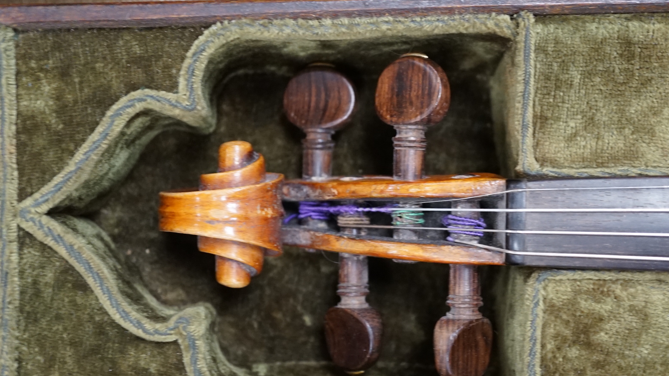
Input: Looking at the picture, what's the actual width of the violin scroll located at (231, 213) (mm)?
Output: 42
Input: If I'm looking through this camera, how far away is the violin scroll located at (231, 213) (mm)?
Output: 262
